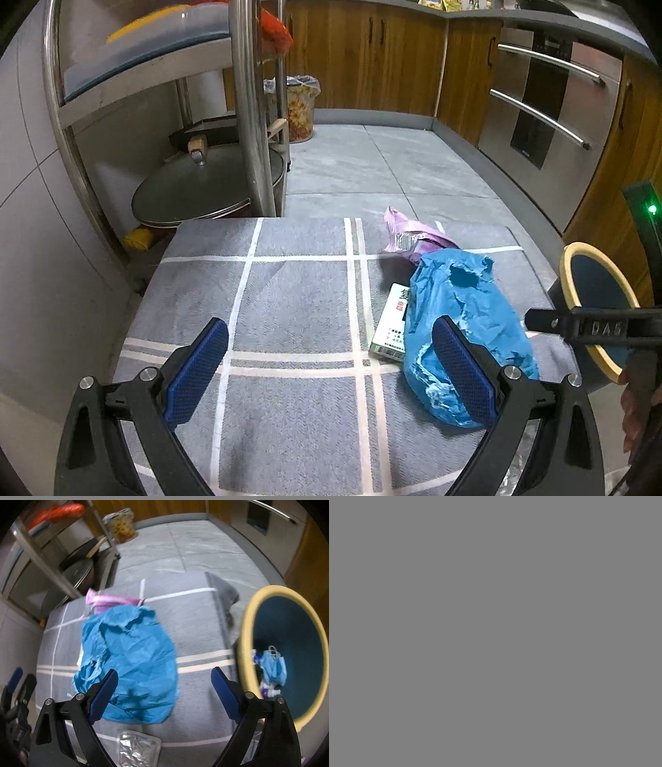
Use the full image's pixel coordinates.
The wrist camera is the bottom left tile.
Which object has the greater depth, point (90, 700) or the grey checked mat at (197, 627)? grey checked mat at (197, 627)
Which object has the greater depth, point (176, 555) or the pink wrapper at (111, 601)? point (176, 555)
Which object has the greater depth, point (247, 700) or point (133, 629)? point (133, 629)
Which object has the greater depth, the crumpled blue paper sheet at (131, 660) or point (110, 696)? crumpled blue paper sheet at (131, 660)
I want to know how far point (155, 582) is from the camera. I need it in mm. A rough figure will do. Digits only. 243
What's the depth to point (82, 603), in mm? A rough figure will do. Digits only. 272
